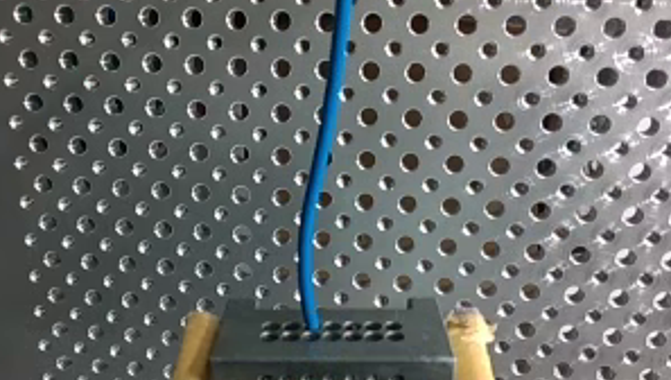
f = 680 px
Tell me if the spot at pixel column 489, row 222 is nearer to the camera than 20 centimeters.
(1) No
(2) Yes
(1) No
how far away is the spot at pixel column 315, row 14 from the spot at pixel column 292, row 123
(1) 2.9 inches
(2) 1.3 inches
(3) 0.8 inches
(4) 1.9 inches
(4) 1.9 inches
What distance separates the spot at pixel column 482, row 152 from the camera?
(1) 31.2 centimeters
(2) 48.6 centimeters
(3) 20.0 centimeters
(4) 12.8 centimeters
(1) 31.2 centimeters
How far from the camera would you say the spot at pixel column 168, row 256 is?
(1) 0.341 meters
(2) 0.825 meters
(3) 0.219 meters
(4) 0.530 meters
(1) 0.341 meters
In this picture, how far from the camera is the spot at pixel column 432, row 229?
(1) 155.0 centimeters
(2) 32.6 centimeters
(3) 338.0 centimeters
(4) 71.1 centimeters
(2) 32.6 centimeters
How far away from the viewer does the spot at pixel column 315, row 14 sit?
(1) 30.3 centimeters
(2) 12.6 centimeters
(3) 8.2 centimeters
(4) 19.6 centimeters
(1) 30.3 centimeters
